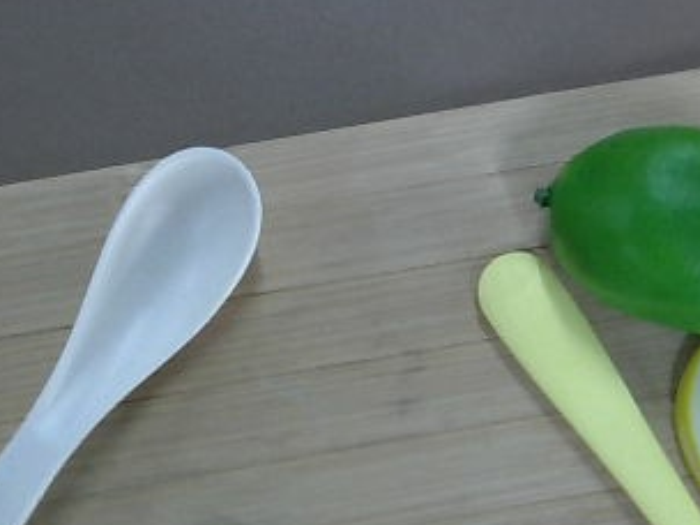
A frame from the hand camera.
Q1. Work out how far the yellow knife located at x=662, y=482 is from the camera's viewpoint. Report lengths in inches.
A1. about 11.1 in

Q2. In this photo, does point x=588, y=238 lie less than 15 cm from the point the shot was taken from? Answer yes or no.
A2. no

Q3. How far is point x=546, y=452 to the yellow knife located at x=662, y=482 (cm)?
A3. about 3.0 cm

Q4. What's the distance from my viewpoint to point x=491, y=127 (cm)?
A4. about 29.8 cm

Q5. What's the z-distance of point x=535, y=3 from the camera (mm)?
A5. about 316 mm

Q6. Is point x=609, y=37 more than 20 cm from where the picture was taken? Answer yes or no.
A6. yes

